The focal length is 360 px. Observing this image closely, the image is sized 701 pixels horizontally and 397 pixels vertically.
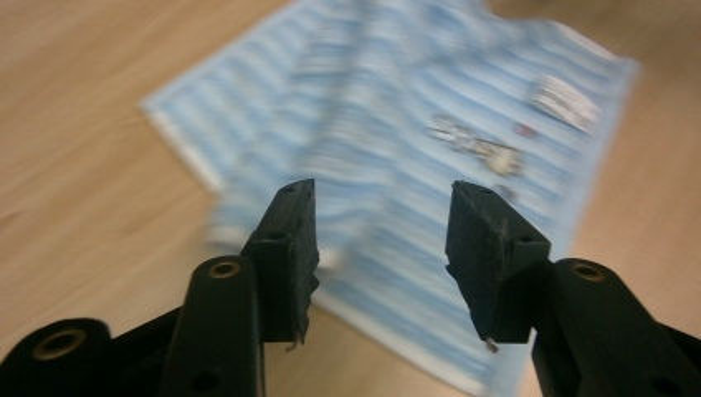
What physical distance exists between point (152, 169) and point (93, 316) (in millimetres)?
86

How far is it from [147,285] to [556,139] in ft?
0.849

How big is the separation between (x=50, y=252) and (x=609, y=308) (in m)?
0.248

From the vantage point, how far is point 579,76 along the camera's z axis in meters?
0.254

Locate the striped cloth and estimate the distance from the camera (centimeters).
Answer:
(430,124), 23.4 centimeters

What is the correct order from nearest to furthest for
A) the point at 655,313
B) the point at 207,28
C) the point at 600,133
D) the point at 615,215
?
the point at 655,313 < the point at 615,215 < the point at 600,133 < the point at 207,28

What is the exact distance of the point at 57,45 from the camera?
10.06 inches

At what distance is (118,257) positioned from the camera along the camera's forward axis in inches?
7.66

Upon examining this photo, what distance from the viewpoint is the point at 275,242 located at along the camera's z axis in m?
0.074

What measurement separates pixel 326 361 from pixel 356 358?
0.015 m

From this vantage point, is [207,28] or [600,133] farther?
[207,28]

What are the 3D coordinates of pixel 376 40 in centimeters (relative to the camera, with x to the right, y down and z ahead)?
(1.9, -11.7, 26.4)

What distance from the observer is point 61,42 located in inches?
10.12

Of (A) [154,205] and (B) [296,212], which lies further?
(A) [154,205]

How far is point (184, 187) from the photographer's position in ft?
0.696

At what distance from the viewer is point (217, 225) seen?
0.203 m

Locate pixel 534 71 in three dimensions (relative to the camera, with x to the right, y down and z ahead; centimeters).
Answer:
(13.2, -9.1, 25.5)

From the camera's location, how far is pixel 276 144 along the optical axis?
0.741ft
